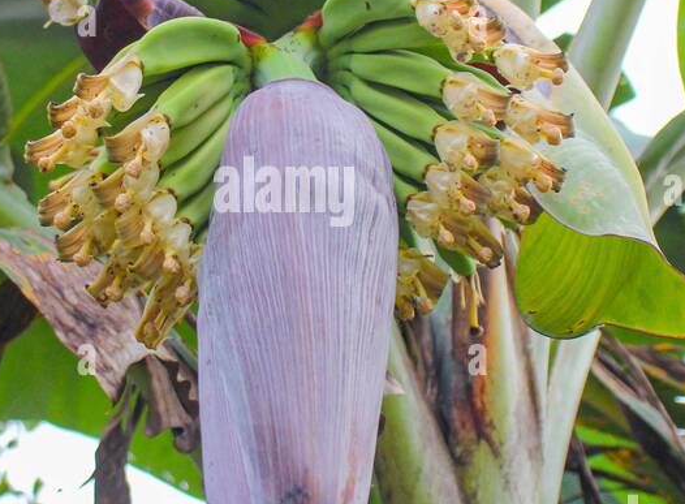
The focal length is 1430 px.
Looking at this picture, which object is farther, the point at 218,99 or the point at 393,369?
the point at 393,369

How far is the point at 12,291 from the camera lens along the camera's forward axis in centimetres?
145

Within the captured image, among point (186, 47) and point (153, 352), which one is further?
point (153, 352)

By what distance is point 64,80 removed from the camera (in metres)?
1.96

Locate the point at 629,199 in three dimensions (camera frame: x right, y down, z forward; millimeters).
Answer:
(178, -32, 894)

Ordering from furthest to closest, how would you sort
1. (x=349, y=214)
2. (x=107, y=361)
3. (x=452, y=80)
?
(x=107, y=361), (x=452, y=80), (x=349, y=214)

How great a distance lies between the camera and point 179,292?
1.04 m

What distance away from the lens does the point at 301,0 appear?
4.15 feet

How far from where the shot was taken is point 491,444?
4.47ft

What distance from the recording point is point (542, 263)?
108 centimetres

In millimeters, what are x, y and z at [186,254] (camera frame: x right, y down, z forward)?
(-111, 2, 1015)

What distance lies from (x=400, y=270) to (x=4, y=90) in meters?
0.63

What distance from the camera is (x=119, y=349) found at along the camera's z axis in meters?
1.24

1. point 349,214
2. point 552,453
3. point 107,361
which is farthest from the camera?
point 552,453

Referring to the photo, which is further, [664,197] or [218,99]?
[664,197]

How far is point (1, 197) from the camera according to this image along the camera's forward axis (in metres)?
1.62

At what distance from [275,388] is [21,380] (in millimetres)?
1402

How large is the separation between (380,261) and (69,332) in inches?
19.1

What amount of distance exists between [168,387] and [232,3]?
34cm

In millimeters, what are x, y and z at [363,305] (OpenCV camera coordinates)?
(12, 30, 806)

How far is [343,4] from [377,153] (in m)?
0.24

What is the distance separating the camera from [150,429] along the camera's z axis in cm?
126

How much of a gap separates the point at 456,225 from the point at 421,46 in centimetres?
15
